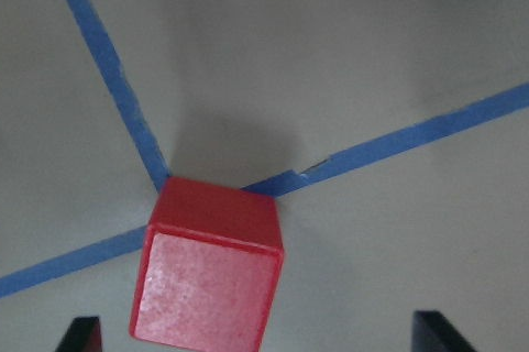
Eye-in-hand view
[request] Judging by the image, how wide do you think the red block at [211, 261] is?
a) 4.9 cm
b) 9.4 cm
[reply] a
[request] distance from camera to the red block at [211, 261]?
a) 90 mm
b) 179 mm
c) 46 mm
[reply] b
